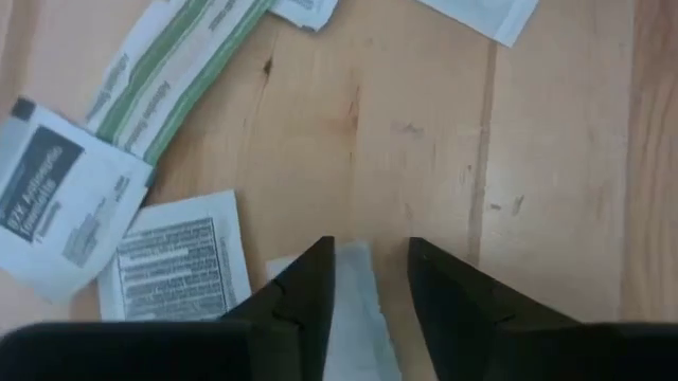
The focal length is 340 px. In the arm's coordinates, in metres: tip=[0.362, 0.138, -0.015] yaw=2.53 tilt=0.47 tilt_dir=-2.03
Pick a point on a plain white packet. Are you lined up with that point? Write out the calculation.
Plain white packet: at (357, 307)
Spot straight below the gripper: (376, 247)
Gap right in the picture ≈ -0.006 m
Gap up in the picture ≈ -0.019 m
Picture right, in the arm's axes = (cos(yaw), sin(yaw)) = (cos(2.53), sin(2.53)) = (-0.819, 0.574)
Picture up, in the arm's axes = (-sin(yaw), cos(yaw)) = (-0.574, -0.819)
Move = gap right · picture right + gap up · picture up = -0.006 · (-0.819, 0.574) + (-0.019) · (-0.574, -0.819) = (0.016, 0.012) m
Goal = tip + move = (0.362, 0.138) + (0.016, 0.012) = (0.378, 0.150) m
Length of the move = √(0.016² + 0.012²) = 0.02000 m
Lined up (within 0.02 m)? 0.02000 ≥ 0.02, so no
